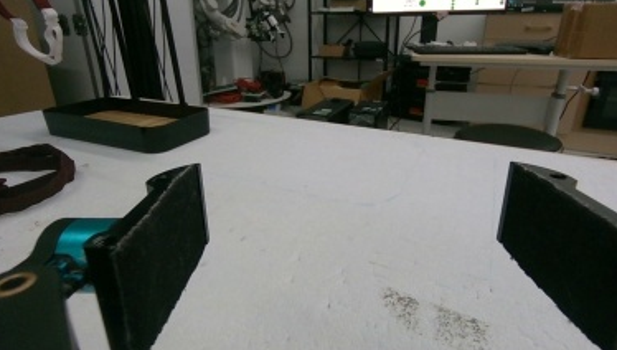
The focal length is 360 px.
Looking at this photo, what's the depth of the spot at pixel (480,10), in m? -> The camera is 1.55 meters from the spot at pixel (480,10).
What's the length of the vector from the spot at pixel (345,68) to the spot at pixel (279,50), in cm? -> Around 67 centimeters.
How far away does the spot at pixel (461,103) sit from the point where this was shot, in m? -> Estimated at 1.76 meters.
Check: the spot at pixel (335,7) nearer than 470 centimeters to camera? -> yes
